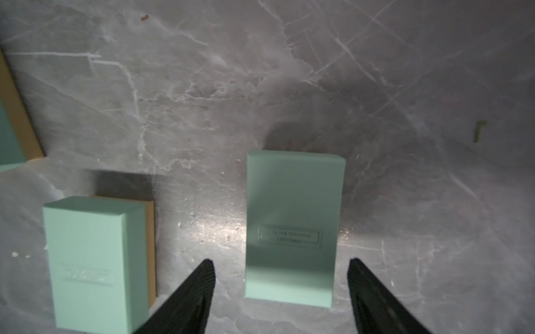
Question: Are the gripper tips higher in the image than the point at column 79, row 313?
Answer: Yes.

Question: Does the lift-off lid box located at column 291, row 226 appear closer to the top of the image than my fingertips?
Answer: Yes.

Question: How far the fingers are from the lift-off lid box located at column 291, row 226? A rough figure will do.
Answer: 0.02 m.

